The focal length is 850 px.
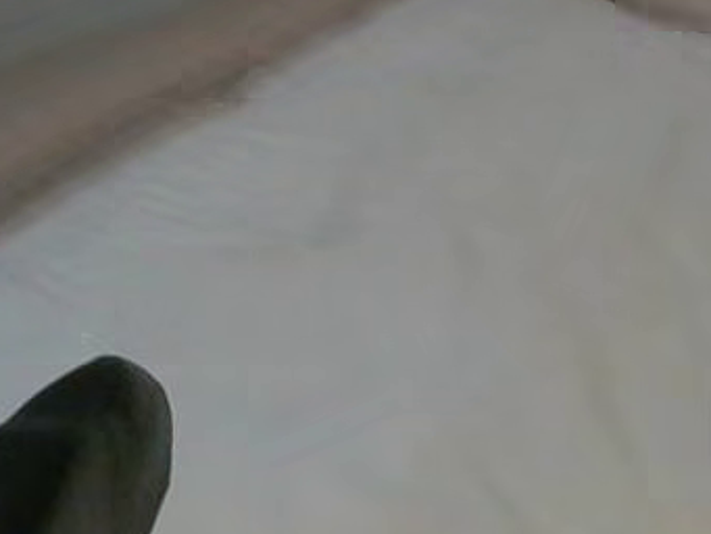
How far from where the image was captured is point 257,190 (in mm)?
539

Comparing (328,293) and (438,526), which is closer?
(438,526)

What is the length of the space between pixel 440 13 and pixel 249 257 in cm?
50.2

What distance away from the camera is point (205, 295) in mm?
441

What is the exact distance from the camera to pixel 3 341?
0.403 meters

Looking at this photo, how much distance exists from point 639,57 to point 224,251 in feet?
1.694

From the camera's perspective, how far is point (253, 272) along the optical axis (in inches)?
18.12

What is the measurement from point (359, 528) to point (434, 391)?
3.48 inches

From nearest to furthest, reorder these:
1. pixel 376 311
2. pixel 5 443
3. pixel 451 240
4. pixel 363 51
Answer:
1. pixel 5 443
2. pixel 376 311
3. pixel 451 240
4. pixel 363 51

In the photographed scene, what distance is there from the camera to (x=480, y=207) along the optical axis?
535 millimetres

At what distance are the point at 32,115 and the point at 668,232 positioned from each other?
39.8 centimetres

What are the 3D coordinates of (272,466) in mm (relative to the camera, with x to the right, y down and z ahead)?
(-34, 81, 340)

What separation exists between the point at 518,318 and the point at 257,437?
0.157 meters

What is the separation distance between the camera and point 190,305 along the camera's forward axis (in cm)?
43.1

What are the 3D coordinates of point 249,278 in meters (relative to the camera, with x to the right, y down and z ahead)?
(-0.057, 0.007, 0.456)

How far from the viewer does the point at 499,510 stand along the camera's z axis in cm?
32.6

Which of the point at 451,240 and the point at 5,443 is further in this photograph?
the point at 451,240

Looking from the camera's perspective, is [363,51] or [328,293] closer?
[328,293]

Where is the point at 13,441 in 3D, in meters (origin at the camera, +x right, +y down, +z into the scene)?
(-0.031, 0.016, 0.076)

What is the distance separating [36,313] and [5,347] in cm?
2.8

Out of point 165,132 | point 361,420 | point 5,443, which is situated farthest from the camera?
point 165,132

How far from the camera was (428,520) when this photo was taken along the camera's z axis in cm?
32.1

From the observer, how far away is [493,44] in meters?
0.821
